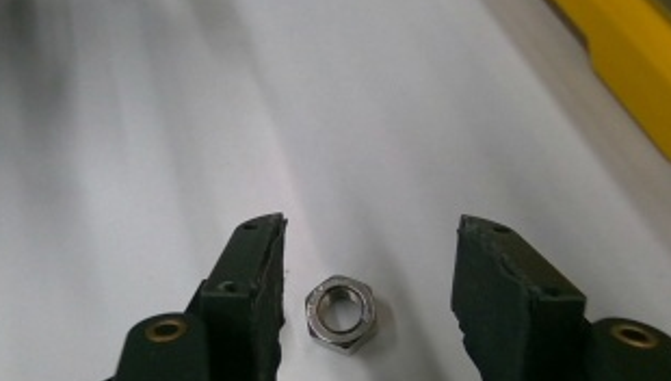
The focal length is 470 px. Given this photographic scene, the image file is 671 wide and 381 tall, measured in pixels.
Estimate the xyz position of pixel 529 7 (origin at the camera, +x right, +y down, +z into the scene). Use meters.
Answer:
(0.084, -0.079, 0.210)

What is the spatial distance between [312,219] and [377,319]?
1.65 inches

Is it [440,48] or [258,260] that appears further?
[440,48]

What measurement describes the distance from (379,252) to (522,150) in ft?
0.22

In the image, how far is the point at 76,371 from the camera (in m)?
0.15

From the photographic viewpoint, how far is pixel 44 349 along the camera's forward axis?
15.2 centimetres

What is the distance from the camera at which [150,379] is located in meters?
0.06

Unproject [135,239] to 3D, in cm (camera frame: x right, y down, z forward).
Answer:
(-7.3, 1.8, 16.9)

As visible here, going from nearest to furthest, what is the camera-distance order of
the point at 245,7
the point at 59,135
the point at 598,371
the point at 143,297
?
the point at 598,371 < the point at 143,297 < the point at 59,135 < the point at 245,7

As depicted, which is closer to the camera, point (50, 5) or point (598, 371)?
point (598, 371)

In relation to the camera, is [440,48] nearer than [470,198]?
No

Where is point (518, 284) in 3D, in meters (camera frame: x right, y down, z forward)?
(0.029, 0.015, 0.075)

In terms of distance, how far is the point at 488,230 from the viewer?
0.309 ft

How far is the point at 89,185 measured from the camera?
0.18 metres

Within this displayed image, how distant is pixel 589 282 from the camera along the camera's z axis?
150mm

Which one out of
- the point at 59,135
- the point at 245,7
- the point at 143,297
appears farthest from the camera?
the point at 245,7

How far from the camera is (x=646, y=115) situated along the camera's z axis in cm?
17.1

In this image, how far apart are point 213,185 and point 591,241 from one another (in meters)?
0.13

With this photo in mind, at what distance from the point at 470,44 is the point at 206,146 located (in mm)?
117

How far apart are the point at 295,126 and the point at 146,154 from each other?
6.1 centimetres

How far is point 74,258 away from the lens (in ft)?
0.55

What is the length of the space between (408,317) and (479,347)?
2.42 inches

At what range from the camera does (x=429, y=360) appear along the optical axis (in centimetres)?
14.2
